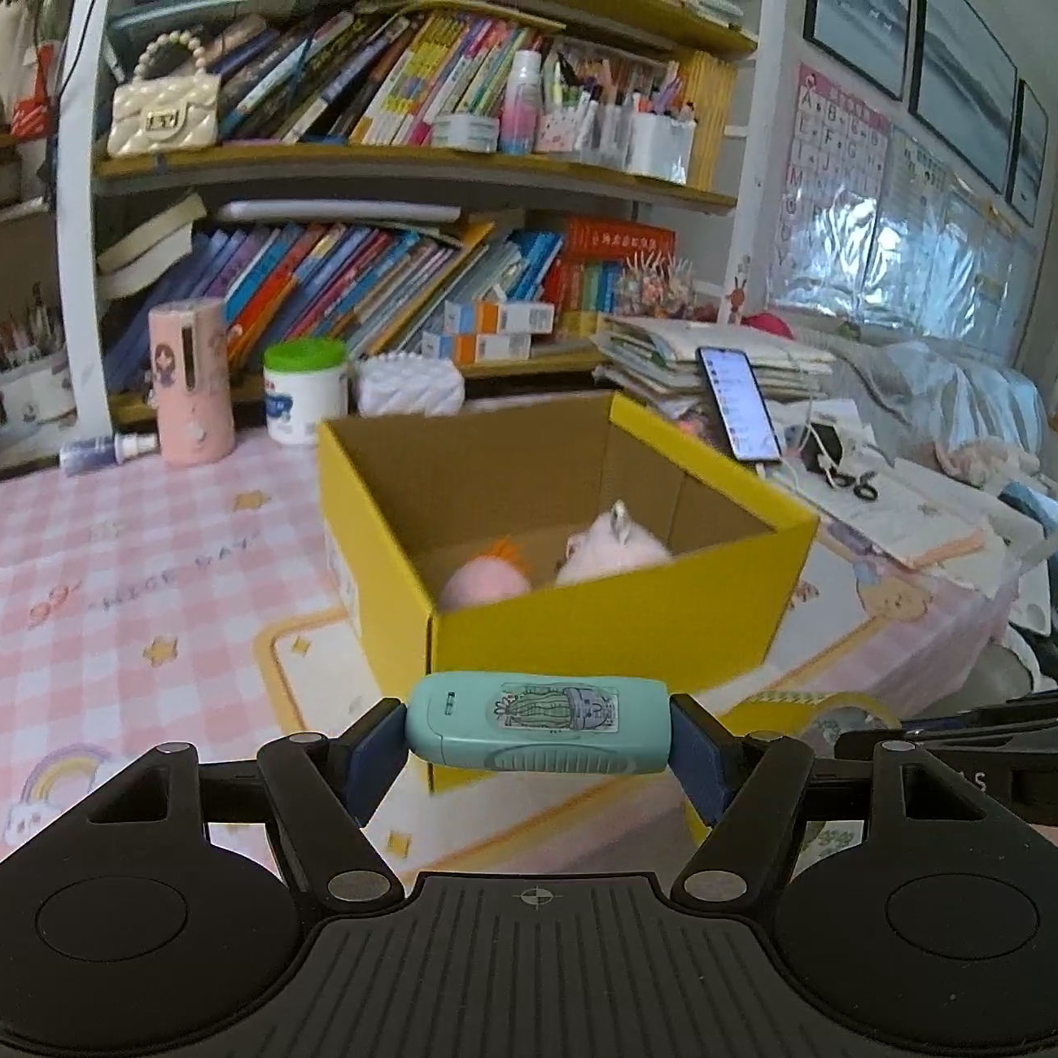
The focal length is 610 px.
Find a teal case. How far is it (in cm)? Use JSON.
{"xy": [538, 723], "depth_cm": 13.1}
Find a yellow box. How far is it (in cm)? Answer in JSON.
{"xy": [619, 627], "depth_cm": 28.6}
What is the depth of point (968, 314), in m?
2.064
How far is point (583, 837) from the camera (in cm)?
28.3
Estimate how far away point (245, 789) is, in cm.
8.5
